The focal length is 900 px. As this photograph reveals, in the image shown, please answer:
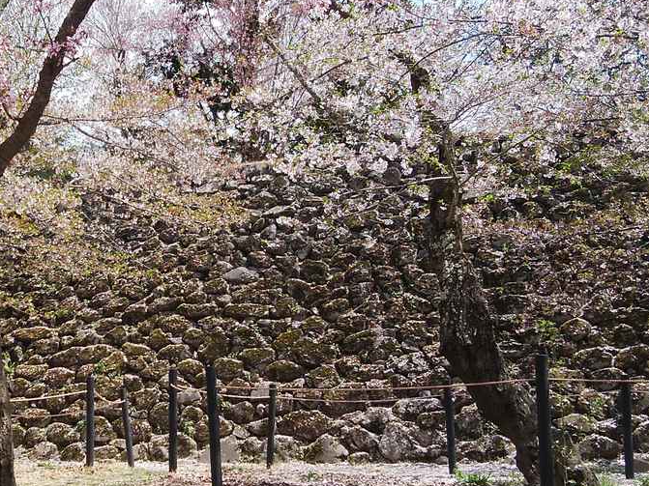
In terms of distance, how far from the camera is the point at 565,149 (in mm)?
11606

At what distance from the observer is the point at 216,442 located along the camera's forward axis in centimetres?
801

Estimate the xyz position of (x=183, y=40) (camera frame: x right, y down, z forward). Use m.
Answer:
(-2.82, -4.05, 17.88)

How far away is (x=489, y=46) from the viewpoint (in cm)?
917

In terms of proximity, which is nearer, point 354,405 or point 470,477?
point 470,477

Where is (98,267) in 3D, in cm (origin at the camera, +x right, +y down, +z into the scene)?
(-325, 35, 1285)

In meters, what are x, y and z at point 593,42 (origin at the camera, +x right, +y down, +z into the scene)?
(2.44, -1.83, 8.27)

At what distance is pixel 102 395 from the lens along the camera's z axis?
12591 millimetres

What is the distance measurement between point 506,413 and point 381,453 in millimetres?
3400

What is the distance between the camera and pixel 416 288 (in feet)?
40.9

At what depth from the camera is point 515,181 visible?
11.4m

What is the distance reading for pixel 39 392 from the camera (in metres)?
12.9

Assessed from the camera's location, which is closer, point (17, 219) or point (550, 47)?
point (550, 47)

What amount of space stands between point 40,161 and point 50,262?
1.38 metres

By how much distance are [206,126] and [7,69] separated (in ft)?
16.8

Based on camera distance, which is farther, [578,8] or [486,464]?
[486,464]

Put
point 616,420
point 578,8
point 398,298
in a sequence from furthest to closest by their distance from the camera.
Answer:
point 398,298
point 616,420
point 578,8

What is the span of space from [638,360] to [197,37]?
1119 cm

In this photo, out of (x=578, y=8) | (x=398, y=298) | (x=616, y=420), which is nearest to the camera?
(x=578, y=8)

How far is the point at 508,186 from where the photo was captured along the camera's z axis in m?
10.8

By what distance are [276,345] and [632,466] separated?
16.5ft

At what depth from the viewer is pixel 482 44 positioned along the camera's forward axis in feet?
30.2

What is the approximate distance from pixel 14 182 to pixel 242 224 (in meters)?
3.95
